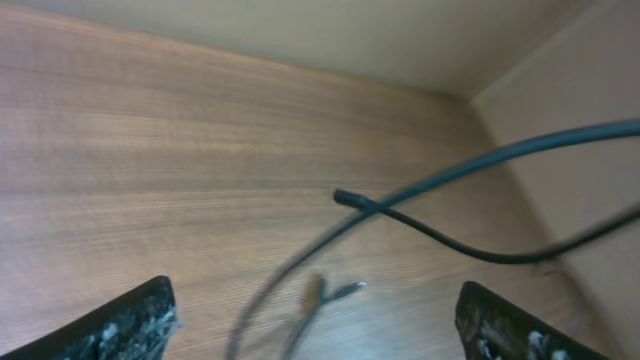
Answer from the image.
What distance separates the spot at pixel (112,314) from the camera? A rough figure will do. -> 3 in.
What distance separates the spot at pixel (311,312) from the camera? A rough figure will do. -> 14 in.
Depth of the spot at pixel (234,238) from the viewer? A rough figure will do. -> 14 in.
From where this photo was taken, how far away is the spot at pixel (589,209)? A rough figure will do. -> 26 in.
